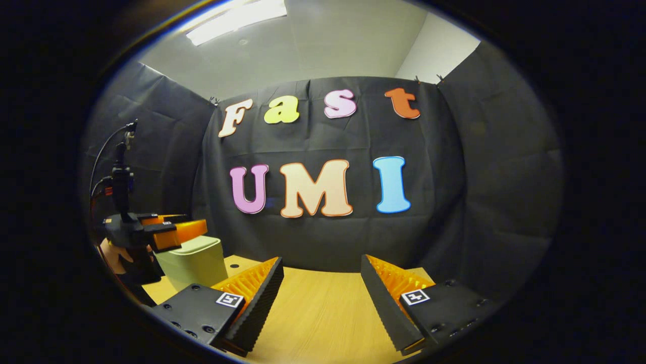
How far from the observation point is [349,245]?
0.782 m

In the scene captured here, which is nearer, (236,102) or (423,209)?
(423,209)

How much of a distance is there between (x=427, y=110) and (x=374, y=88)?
0.364m

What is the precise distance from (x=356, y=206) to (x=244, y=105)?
1.128 m

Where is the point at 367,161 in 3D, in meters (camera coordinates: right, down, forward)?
(0.230, -0.205, 0.782)

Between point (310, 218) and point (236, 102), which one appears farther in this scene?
point (236, 102)

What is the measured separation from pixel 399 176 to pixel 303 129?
1.946 feet

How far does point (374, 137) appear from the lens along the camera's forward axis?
2.560 feet

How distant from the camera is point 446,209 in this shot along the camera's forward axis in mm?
689

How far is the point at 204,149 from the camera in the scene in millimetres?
975

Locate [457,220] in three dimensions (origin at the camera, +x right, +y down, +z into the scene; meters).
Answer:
(0.754, 0.138, 0.677)

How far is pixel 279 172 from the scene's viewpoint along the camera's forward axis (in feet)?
2.841

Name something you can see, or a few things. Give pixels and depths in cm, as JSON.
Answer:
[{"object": "pale green garbage bin", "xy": [194, 263], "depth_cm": 30.3}, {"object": "wooden table", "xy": [323, 313], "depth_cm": 44.4}]

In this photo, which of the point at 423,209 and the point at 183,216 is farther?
the point at 183,216

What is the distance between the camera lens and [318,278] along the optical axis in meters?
0.732

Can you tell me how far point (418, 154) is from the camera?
2.394ft

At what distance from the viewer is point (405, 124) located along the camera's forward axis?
74.8 cm

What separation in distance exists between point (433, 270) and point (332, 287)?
0.585 meters
